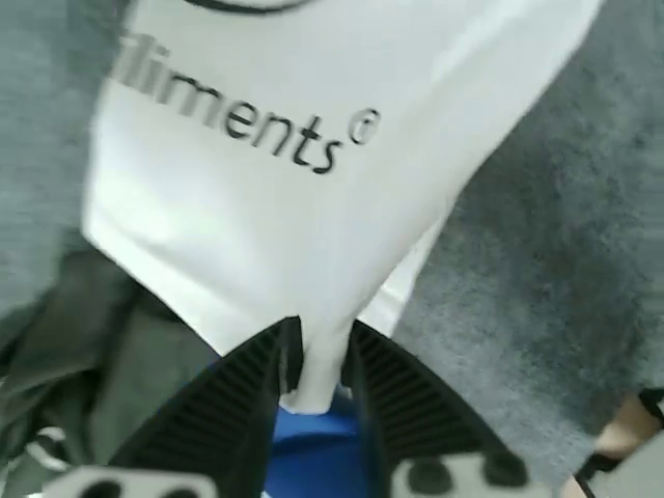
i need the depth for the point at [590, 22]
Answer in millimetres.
171 millimetres
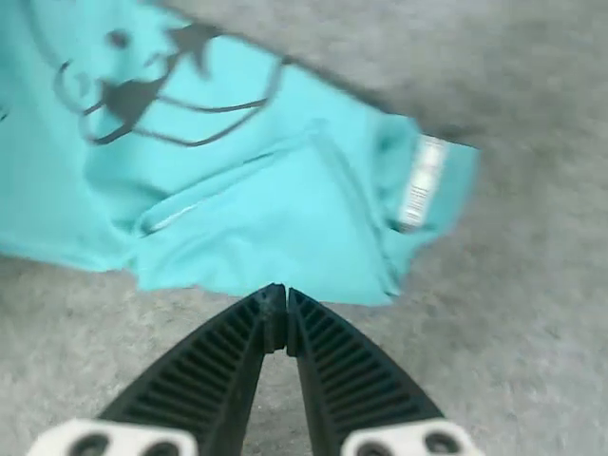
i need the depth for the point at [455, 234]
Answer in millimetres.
256 millimetres
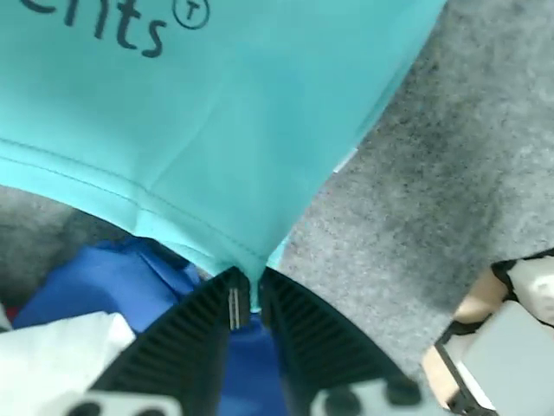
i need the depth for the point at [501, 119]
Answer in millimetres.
169 millimetres
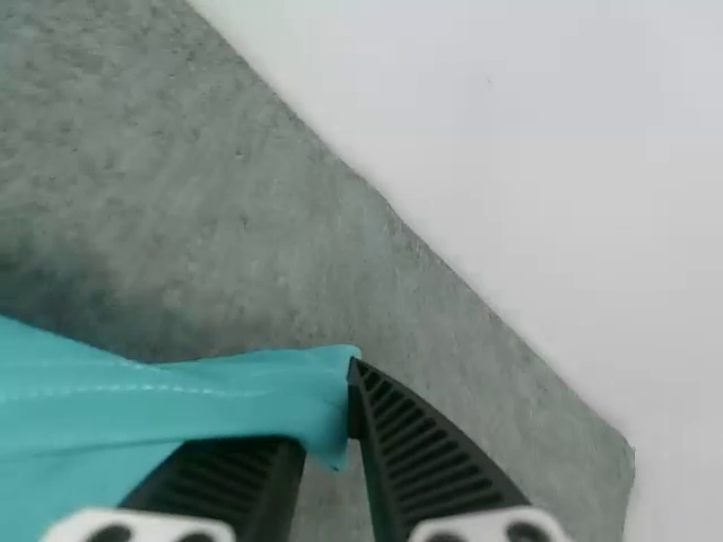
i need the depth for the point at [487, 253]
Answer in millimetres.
424 millimetres
